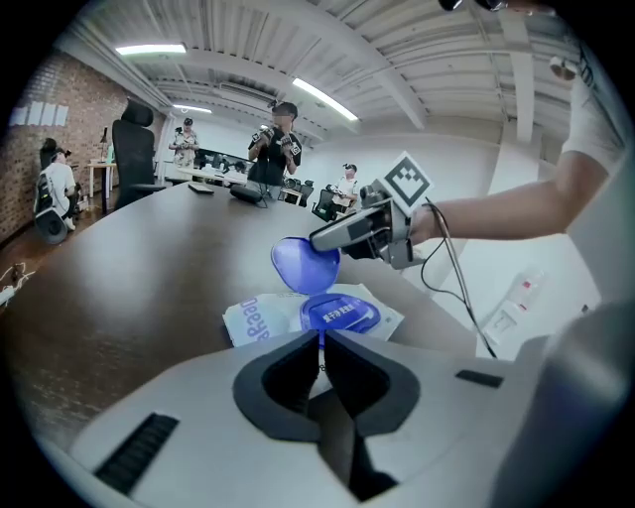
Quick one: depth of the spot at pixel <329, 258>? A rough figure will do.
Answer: 23 cm from the camera.
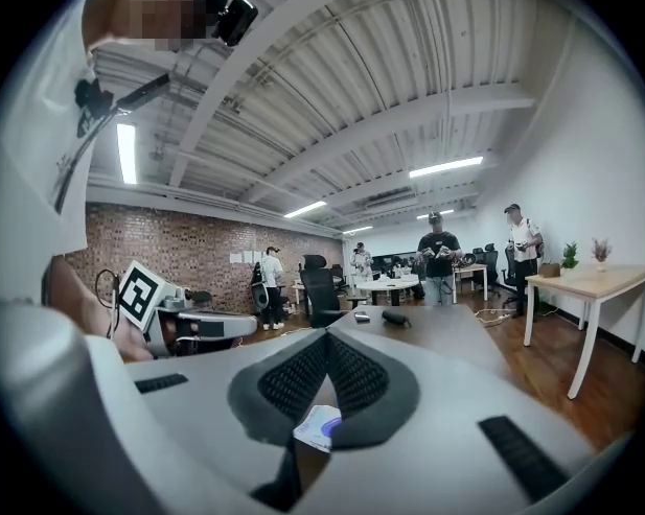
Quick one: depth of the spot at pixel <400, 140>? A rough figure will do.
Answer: 206 cm from the camera.
